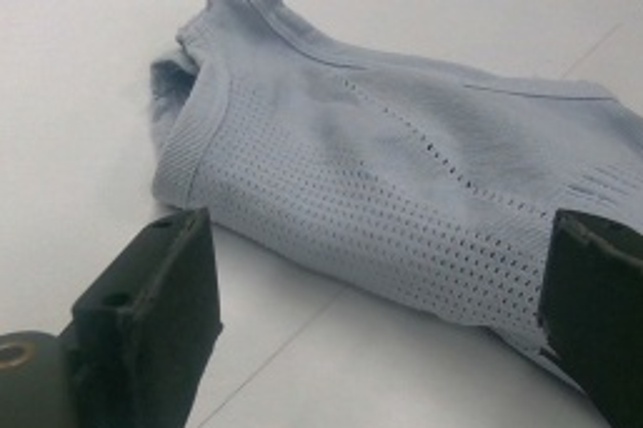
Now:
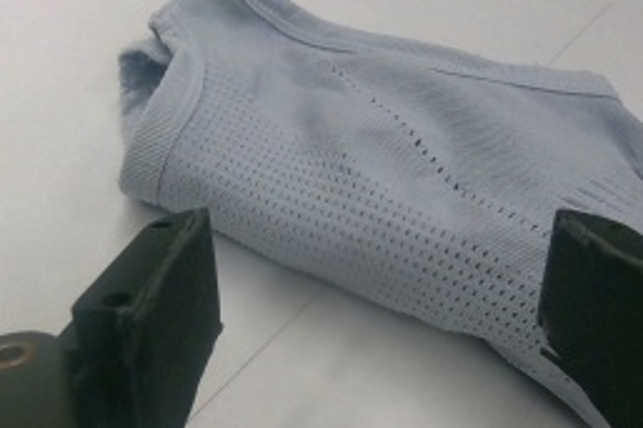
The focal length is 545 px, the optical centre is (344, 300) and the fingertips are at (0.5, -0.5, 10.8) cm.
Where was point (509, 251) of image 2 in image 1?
[521, 239]
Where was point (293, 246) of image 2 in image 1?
[316, 247]
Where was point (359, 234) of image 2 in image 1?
[379, 232]
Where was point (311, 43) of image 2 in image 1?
[324, 61]
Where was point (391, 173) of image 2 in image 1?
[406, 176]
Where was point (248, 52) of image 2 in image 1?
[267, 67]
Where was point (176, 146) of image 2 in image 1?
[207, 153]
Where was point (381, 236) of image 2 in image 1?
[400, 233]
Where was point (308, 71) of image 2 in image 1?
[323, 85]
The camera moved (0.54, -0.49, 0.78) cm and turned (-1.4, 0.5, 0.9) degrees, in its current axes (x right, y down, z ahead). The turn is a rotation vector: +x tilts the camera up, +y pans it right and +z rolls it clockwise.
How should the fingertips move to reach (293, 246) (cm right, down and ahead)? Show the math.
Match in image 1: (316, 247)
Lens distortion: small
With the camera's turn undone = (316, 247) rotated by (1.4, -0.5, -0.9) degrees = (310, 234)
Parallax in x = 310 − 293 = 17 px
Pixels from centre = 310 − 344 = -34 px
Depth = (focal length × move right − pixels from centre × move ahead) / parallax = (545 × 0.54 − (-34) × 0.78) / 17 = (294.3 − (-26.52)) / 17 = 320.82 / 17 = 18.9 cm
Right of the camera = (x − centre x) × depth / focal length = (293 − 344) × 18.9 / 545 = -1.8 cm
Down from the camera = (y − centre y) × depth / focal length = (246 − 300) × 18.9 / 545 = -1.9 cm
Offset = (right, down, depth) − fingertips = (-1.8, -1.9, 18.9) − (0.5, -0.5, 10.8) = (-2.3, -1.4, 8.1) cm
If I closed now, would that point be between the fingertips? no
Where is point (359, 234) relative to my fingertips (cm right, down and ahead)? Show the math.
Match in image 1: (379, 232)
Lens distortion: small, but the point shifts too little to triangulate reliably
Depth ≈ 17.9 cm
Right of the camera = (x − centre x) × depth / focal length = (359 − 344) × 17.9 / 545 = 0.5 cm
Down from the camera = (y − centre y) × depth / focal length = (234 − 300) × 17.9 / 545 = -2.2 cm
Offset = (right, down, depth) − fingertips = (0.5, -2.2, 17.9) − (0.5, -0.5, 10.8) = (0.0, -1.7, 7.1) cm
If I closed now, would that point be between the fingertips? no
